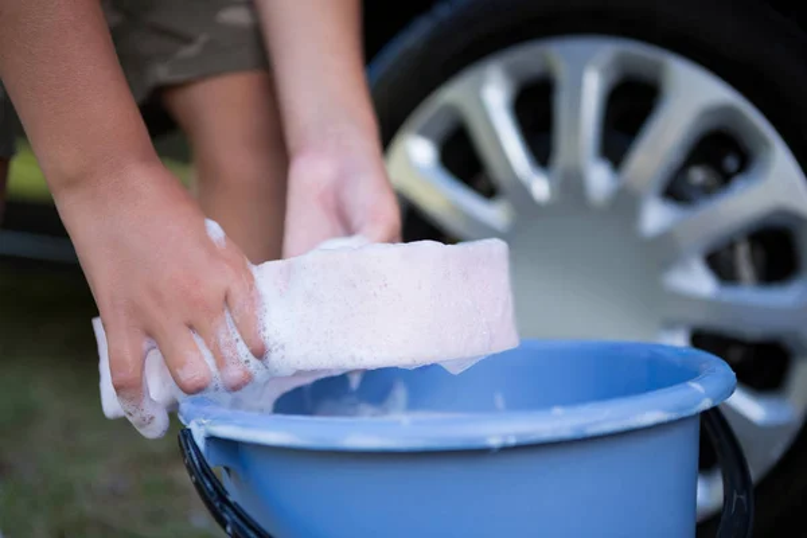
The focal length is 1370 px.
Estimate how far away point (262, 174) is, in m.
0.988
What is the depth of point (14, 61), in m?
0.751
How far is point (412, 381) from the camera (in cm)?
90.5
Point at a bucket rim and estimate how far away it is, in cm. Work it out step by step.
Position in the image: (486, 424)
Opposite edges: (199, 440), (736, 383)
Size in the image = sqrt((736 - 199)^2 + (440 - 383)^2) = 540 px
Physical size ≈ 25.9 cm
Distance = focal length * physical size / size in the image = 1370 * 25.9 / 540 = 65.7 cm
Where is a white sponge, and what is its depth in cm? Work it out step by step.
Position in the image: (351, 319)
Opposite edges: (101, 392), (509, 275)
Size in the image = sqrt((509 - 101)^2 + (392 - 275)^2) = 424 px
Physical size ≈ 22.3 cm
Distance = focal length * physical size / size in the image = 1370 * 22.3 / 424 = 72.1 cm
